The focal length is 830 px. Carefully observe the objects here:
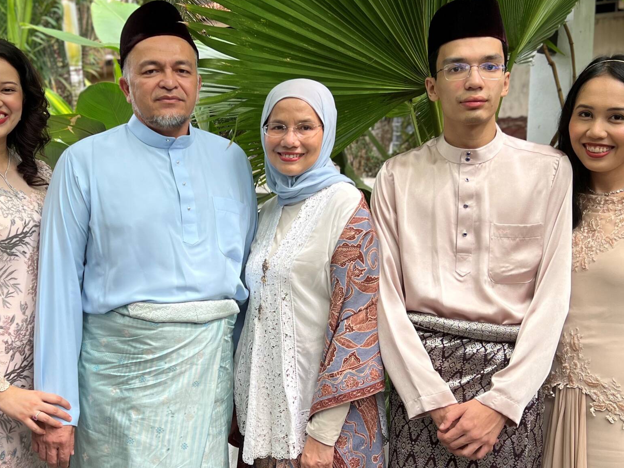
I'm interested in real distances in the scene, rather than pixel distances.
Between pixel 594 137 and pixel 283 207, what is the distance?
2.48ft

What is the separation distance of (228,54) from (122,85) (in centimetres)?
30

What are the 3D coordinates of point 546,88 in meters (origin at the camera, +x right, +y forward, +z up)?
(0.96, 3.54, 0.60)

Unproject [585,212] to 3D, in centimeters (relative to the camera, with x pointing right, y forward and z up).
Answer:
(67, 211, 5)

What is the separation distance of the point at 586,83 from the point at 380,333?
2.54 ft

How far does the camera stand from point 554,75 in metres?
3.19

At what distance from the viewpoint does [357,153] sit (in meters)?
8.85

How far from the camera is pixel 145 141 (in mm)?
2088

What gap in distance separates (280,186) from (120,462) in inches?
30.8

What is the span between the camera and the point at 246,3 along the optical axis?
7.07 feet

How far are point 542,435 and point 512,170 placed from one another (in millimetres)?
660

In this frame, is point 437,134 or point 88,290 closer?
point 88,290

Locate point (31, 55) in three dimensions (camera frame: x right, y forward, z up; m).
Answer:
(-3.18, 9.18, 2.03)

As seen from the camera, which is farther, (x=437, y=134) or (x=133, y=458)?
(x=437, y=134)

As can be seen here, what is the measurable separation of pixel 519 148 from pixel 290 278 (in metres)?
0.64

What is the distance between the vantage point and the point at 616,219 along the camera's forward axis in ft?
6.78

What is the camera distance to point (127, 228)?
198cm

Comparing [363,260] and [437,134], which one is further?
[437,134]

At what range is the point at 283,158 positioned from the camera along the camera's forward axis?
2.02 m

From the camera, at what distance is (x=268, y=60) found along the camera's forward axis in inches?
86.5

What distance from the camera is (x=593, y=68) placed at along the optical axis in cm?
207
